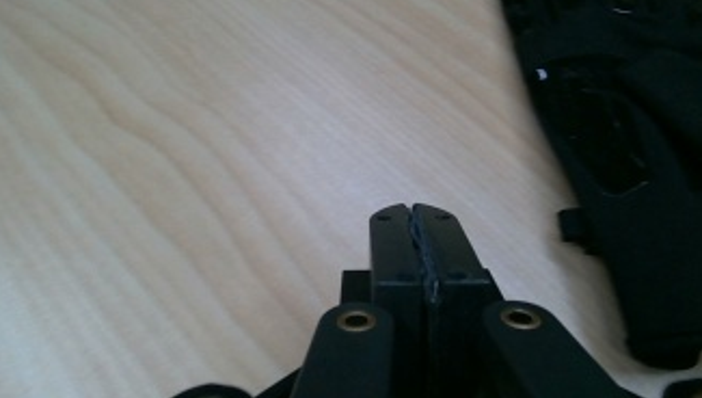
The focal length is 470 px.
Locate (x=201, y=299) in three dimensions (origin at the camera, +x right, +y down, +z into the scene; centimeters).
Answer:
(-4.7, 3.2, 14.9)

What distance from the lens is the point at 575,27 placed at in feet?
0.653

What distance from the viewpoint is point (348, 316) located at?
70mm

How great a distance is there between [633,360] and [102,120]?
0.680 ft

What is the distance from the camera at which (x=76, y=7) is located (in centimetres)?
22.9

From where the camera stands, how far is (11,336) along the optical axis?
0.472 ft

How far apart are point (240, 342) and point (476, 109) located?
0.126 metres

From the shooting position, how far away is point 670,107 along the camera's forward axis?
0.553 feet

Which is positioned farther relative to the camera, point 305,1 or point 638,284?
point 305,1

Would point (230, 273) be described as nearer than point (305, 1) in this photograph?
Yes

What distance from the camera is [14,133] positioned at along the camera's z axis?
0.187 meters

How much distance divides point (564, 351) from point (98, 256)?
0.486 feet

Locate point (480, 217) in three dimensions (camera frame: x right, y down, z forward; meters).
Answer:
(0.045, 0.007, 0.163)

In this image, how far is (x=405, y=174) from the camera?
0.174 m

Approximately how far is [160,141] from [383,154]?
86 mm

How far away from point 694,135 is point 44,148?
240 mm

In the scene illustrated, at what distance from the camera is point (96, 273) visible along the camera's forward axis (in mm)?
154

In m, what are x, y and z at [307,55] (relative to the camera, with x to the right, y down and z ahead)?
(-0.019, -0.063, 0.209)

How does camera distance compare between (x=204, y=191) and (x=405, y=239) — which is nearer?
(x=405, y=239)

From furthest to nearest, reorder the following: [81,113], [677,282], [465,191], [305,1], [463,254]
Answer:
[305,1] → [81,113] → [465,191] → [677,282] → [463,254]

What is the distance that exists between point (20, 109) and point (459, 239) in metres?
0.192

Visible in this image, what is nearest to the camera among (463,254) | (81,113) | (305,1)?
(463,254)

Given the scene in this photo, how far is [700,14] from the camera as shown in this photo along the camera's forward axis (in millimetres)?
206
